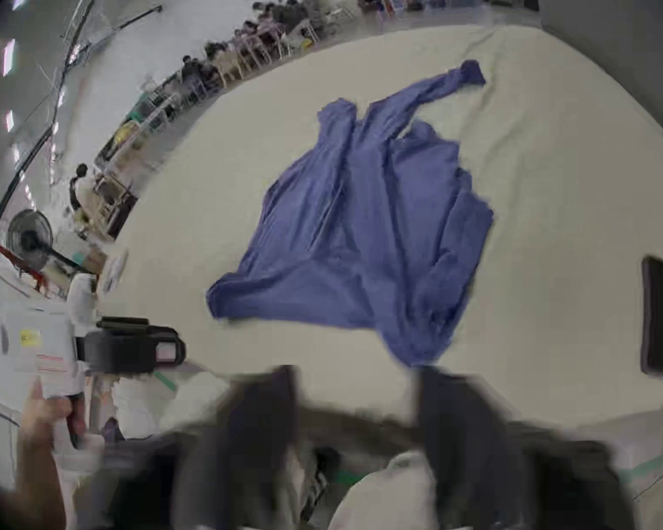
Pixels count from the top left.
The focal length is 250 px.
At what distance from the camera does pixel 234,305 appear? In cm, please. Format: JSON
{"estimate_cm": 34.6}
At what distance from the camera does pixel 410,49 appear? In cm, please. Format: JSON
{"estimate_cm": 59.4}
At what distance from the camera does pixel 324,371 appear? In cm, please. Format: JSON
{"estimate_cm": 27.0}
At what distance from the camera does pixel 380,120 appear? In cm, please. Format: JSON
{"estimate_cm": 42.2}
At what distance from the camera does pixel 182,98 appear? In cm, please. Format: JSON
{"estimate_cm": 494.0}
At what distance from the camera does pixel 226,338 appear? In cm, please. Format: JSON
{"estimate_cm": 35.1}
